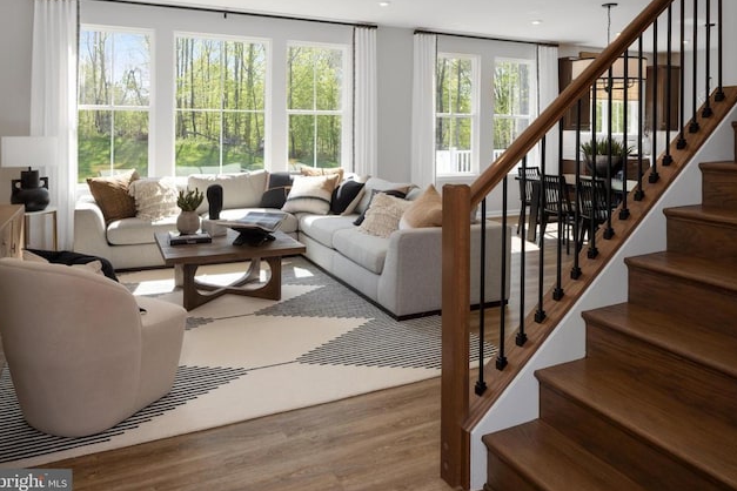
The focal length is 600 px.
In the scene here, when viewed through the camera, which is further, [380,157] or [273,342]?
[380,157]

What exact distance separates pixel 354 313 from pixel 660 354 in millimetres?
2658

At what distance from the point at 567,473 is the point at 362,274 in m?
2.97

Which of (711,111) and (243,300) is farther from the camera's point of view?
(243,300)

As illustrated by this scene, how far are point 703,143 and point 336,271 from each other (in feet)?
10.9

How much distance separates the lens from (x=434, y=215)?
169 inches

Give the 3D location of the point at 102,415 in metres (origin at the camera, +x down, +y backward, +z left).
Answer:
(0.73, -2.59, 1.14)

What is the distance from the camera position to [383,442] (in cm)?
254

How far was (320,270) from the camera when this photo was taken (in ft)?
19.2

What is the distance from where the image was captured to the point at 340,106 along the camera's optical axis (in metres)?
8.02

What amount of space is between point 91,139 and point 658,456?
663 centimetres

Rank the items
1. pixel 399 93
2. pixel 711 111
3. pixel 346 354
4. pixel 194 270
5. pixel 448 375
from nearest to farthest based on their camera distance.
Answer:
1. pixel 448 375
2. pixel 711 111
3. pixel 346 354
4. pixel 194 270
5. pixel 399 93

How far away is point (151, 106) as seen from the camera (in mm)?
6917

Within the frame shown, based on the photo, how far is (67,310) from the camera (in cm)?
237

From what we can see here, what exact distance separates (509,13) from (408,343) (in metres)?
5.12

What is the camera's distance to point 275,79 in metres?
7.47

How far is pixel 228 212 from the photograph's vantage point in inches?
252

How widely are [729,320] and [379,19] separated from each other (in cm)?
647

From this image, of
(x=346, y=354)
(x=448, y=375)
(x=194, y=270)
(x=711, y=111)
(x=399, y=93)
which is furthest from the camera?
(x=399, y=93)

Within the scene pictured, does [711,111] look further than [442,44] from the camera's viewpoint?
No

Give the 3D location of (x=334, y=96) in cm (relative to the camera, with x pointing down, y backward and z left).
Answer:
(-197, -798, 45)

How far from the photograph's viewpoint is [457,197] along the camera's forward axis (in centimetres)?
210

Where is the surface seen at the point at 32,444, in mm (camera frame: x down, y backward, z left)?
(832, -2516, 1404)
